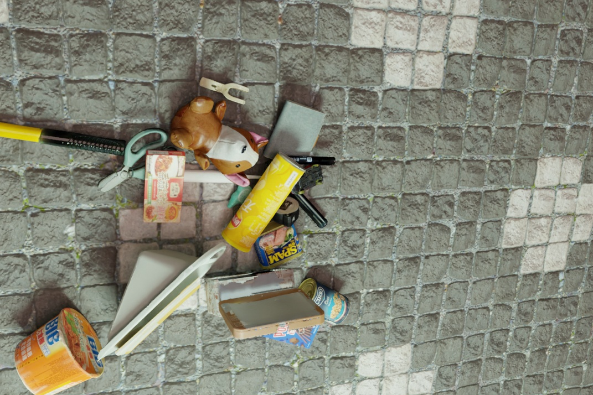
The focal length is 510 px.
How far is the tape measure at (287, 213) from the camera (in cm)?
110.7
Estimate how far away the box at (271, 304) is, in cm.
102.3
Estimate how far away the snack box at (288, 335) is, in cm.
120.5
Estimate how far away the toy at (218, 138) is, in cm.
100.7
